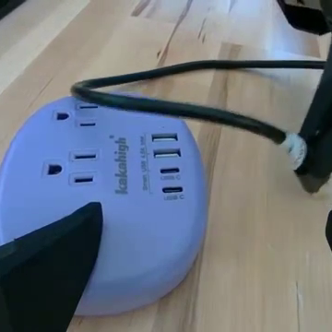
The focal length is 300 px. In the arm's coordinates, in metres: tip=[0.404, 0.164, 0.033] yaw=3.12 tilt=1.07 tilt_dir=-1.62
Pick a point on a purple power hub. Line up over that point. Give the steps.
Purple power hub: at (108, 208)
Where the gripper would land: (206, 262)
Offset right in the picture ≈ -0.041 m
Offset up in the picture ≈ 0.007 m
Picture right, in the arm's axes = (cos(yaw), sin(yaw)) = (cos(3.12), sin(3.12)) = (-1.000, 0.022)
Picture up, in the arm's axes = (-sin(yaw), cos(yaw)) = (-0.022, -1.000)
Move = offset right × picture right + offset up × picture up = -0.041 × (-1.000, 0.022) + 0.007 × (-0.022, -1.000) = (0.041, -0.008) m
Target = tip + move = (0.404, 0.164) + (0.041, -0.008) = (0.445, 0.156) m
Distance to move = √(0.041² + (-0.008)²) = 0.042 m
Lined up before moving (within 0.02 m)? 0.042 ≥ 0.02, so no
